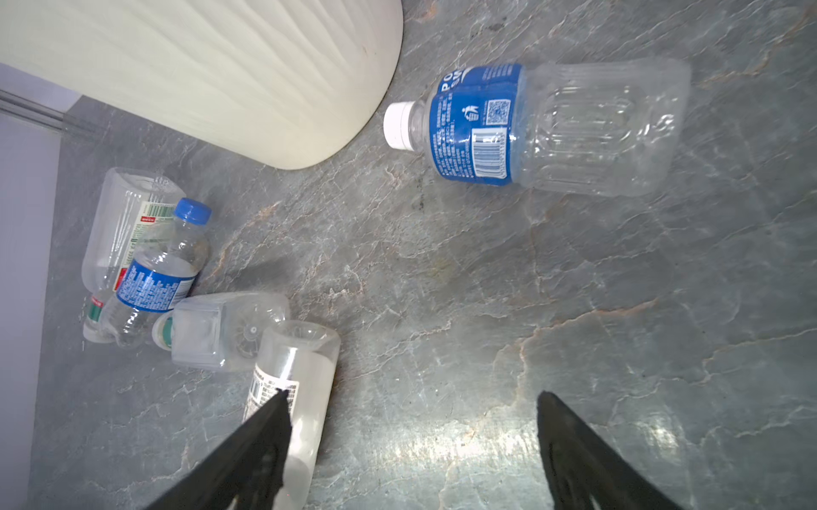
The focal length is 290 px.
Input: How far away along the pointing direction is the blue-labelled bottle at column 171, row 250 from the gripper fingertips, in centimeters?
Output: around 21.8 centimetres
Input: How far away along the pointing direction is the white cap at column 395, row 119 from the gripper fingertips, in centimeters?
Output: around 15.0 centimetres
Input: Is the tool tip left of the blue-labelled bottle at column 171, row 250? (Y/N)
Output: N
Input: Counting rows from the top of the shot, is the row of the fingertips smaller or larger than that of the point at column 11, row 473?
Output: smaller
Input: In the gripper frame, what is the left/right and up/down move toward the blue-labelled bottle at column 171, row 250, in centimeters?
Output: 26.1 centimetres left / 5.7 centimetres down
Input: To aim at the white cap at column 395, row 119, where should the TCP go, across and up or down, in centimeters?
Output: 0.9 centimetres left / 7.2 centimetres up
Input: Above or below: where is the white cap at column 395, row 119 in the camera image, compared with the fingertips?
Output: above
